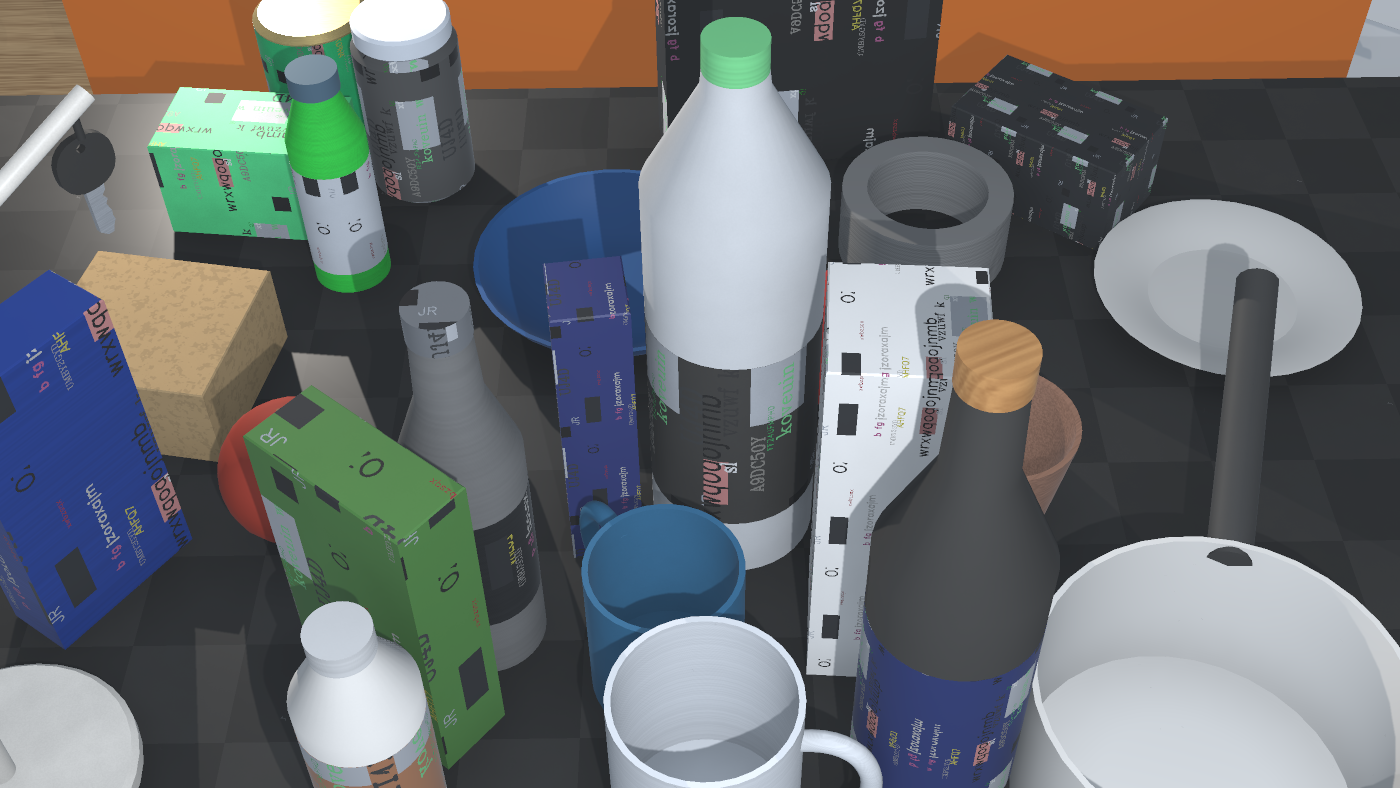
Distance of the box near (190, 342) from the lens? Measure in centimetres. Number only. 93.8
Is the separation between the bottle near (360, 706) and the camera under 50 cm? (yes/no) no
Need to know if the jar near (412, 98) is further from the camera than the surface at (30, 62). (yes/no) no
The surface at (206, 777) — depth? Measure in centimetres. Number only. 80.8
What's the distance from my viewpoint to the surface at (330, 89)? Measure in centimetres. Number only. 95.2
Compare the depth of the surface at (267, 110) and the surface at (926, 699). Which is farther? surface at (267, 110)
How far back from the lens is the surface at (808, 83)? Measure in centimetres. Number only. 108.6
